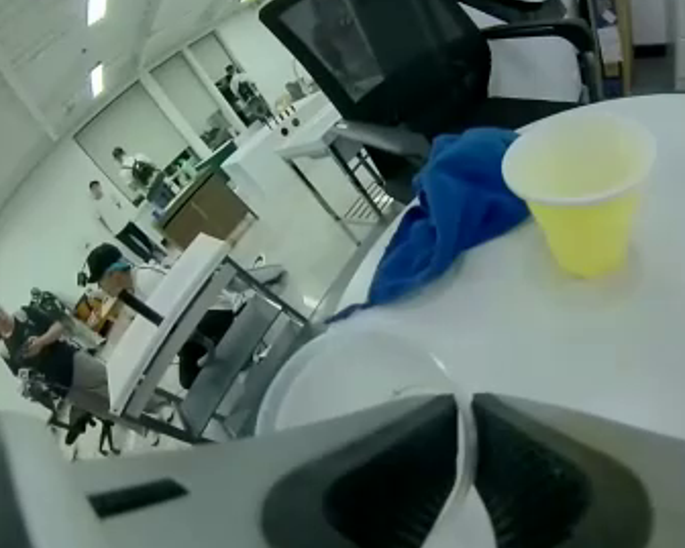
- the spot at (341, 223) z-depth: 6 ft.
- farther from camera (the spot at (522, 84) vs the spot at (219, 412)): The spot at (219, 412).
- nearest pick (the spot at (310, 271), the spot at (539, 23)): The spot at (539, 23).
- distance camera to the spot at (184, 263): 4 ft.
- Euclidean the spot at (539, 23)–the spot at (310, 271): 6 ft.
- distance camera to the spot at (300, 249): 7 ft.
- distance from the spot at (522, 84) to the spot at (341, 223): 4 ft.
